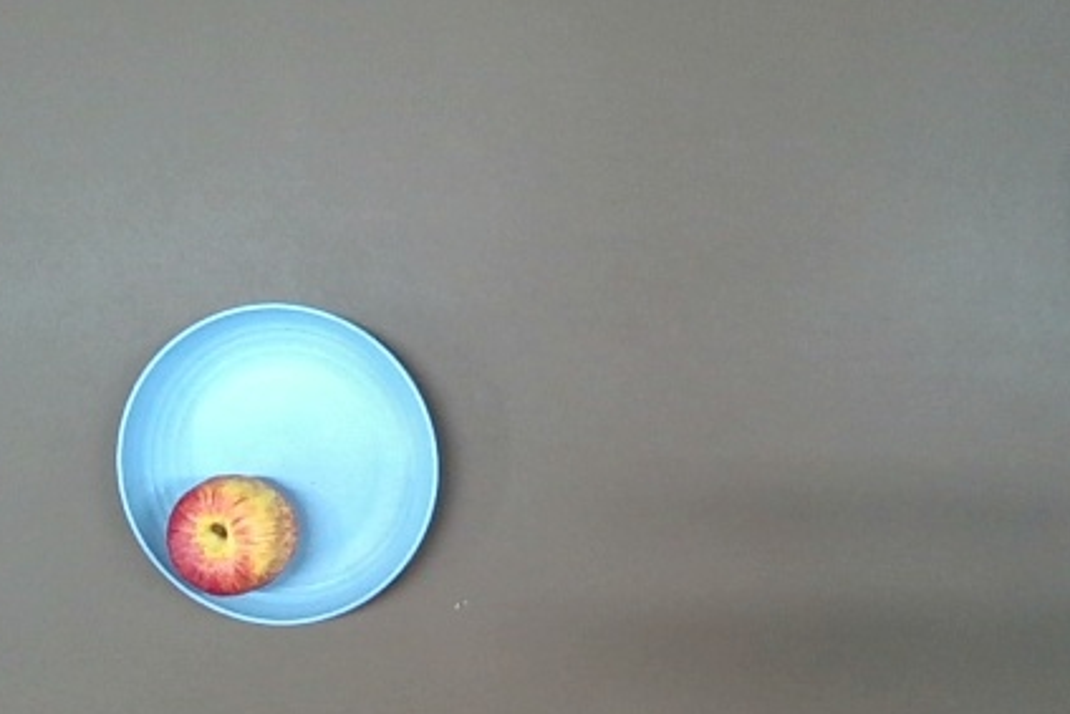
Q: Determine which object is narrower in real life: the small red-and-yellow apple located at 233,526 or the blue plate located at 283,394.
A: The small red-and-yellow apple
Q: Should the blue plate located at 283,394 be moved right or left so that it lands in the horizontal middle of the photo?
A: Right
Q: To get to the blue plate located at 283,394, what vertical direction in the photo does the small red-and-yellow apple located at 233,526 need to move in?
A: Up
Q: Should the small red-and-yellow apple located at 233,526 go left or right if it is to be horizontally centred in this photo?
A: Right
